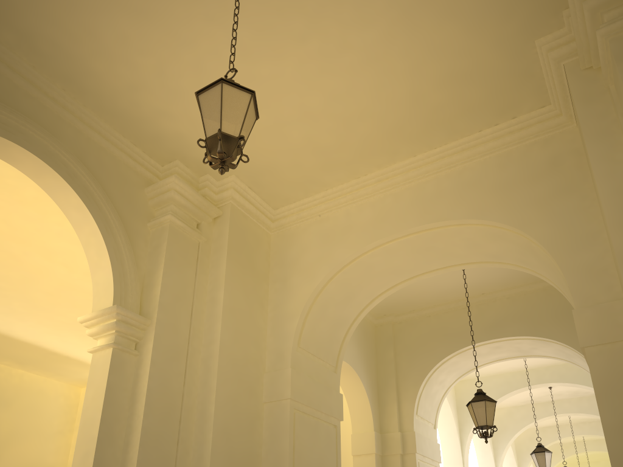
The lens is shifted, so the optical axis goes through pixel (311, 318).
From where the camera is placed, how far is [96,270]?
6461mm

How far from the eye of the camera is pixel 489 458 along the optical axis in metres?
18.4

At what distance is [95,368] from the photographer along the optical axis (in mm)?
6106

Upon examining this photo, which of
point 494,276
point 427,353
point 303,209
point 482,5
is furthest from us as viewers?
point 427,353

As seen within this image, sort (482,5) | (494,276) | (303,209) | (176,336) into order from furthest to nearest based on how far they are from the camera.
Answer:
1. (494,276)
2. (303,209)
3. (176,336)
4. (482,5)

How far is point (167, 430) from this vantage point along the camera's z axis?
243 inches

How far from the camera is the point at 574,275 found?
5.72 m

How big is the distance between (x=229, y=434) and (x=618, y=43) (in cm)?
559

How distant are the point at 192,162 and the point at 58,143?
1.78 metres

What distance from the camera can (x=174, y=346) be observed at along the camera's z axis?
21.6ft

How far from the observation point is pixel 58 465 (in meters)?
16.0

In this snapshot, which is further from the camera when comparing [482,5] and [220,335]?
[220,335]

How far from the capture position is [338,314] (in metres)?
8.22

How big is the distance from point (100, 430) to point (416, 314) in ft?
25.0

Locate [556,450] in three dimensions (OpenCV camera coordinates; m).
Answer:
(11.25, 6.06, 24.47)

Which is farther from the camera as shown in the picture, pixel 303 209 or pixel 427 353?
pixel 427 353

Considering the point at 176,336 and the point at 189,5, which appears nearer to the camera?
the point at 189,5

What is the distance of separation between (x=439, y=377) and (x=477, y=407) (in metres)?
2.97

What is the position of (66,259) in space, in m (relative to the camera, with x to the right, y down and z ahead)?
(-4.55, -1.10, 9.90)

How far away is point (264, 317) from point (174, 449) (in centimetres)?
240

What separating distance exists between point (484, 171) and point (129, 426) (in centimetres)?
532

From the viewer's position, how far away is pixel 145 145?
277 inches

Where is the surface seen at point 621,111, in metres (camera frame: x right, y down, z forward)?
(2.80, -1.87, 4.82)
